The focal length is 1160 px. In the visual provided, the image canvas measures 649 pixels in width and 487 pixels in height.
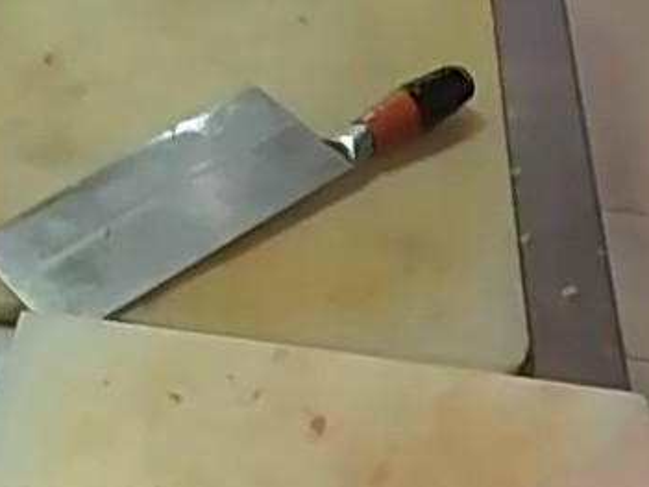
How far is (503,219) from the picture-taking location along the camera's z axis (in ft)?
2.219

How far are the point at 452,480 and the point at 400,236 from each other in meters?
0.175

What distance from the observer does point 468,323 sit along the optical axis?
61.1 centimetres

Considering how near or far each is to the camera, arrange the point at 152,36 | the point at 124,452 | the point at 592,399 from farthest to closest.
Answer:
the point at 152,36 → the point at 592,399 → the point at 124,452

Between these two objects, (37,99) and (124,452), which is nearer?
(124,452)

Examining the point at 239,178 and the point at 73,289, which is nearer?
the point at 73,289

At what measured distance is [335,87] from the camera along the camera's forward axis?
762 millimetres

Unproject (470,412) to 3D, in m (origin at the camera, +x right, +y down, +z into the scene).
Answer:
(0.066, 0.076, 0.539)

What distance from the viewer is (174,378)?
526 millimetres

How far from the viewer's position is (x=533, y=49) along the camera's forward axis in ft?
2.683

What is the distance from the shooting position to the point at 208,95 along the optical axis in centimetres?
70.9

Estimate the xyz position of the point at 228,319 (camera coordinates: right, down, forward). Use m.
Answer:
(-0.047, 0.037, 0.566)

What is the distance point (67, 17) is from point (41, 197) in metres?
0.137

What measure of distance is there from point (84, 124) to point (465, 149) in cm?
22.6

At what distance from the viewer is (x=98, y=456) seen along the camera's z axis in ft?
1.619

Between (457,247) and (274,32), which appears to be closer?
(457,247)

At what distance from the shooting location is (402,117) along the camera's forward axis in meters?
0.668

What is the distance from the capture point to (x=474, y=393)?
21.63 inches

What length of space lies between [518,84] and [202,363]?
0.393 meters

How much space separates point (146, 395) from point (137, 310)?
65 mm

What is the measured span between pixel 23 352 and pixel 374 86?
1.118 ft

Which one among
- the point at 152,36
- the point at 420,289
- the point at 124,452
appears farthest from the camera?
the point at 152,36

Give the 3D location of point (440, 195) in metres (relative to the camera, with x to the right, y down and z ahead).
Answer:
(0.067, -0.028, 0.673)
